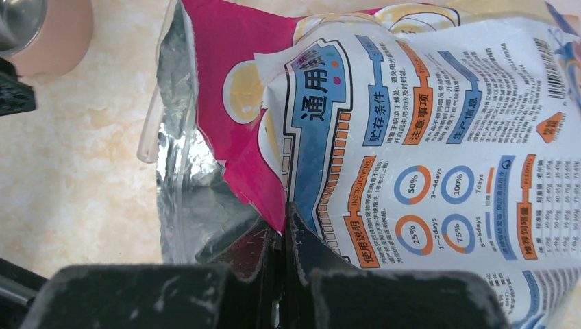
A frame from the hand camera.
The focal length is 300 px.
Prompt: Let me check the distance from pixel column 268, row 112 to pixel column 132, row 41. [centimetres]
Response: approx 35 cm

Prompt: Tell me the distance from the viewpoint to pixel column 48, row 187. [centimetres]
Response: It's 41 cm away.

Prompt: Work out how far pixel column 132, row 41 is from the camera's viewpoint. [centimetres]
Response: 38 cm from the camera.

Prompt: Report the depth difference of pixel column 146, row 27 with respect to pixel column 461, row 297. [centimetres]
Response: By about 35 cm.

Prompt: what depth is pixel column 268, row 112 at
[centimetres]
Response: I'd estimate 13 cm.

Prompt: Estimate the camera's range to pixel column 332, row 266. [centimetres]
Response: Somewhere near 8 cm.

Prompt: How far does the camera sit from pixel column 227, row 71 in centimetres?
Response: I'd say 14 cm.

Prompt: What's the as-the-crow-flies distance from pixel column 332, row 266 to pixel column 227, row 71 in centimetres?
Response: Roughly 11 cm in a straight line.

